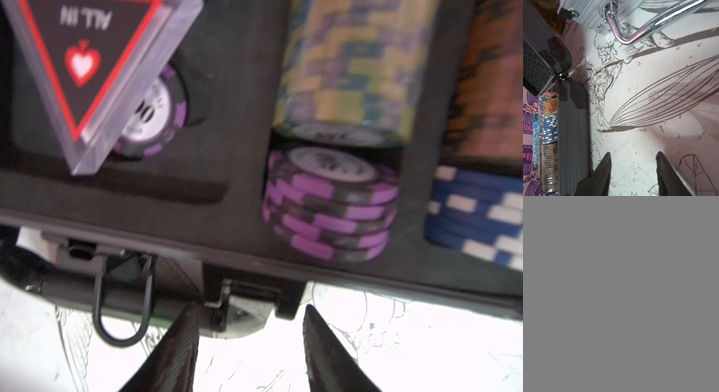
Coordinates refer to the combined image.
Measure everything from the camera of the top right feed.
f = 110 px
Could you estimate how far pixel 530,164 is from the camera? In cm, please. About 54.8 cm.
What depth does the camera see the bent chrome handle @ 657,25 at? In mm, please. It's roughly 93 mm from the lens.
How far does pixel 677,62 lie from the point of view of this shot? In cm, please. I'd say 8.8 cm.
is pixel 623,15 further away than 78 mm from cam Yes.
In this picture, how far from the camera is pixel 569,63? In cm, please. Estimated at 21.1 cm.
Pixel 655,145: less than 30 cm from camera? Yes.
